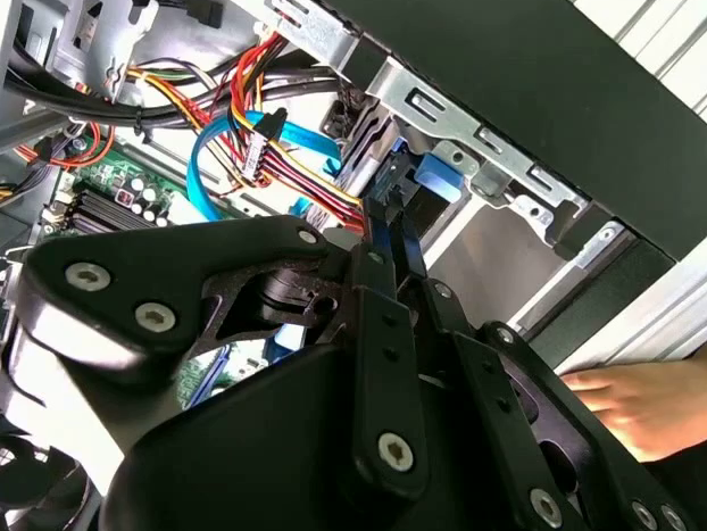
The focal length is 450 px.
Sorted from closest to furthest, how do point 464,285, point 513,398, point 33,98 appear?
1. point 513,398
2. point 33,98
3. point 464,285

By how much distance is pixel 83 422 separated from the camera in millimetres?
68

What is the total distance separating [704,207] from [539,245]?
72mm

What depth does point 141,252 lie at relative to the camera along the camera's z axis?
0.080m

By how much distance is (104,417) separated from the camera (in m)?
0.066

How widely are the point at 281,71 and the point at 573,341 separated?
177 mm

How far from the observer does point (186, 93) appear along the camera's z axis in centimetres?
28.1

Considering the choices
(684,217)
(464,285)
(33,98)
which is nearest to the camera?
(684,217)

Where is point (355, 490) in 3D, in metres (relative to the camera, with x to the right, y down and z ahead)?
(0.000, 0.031, 0.062)

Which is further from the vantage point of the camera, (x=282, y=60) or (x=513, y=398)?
(x=282, y=60)

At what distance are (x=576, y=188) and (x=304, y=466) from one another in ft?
0.417

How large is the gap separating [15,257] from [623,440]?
1.608 feet

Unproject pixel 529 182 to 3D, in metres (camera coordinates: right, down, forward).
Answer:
(0.057, -0.027, 0.146)

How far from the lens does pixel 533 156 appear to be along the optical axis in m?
0.138

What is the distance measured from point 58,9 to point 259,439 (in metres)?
0.301

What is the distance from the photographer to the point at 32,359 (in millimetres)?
70

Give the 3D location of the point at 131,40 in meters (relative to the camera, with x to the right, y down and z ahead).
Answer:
(-0.111, -0.112, 0.221)

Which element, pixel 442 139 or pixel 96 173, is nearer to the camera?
pixel 442 139

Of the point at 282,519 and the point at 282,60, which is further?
the point at 282,60

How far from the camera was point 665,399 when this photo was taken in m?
0.379

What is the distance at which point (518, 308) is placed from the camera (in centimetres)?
17.5

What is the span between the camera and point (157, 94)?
0.944 ft

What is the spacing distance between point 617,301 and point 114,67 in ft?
0.841
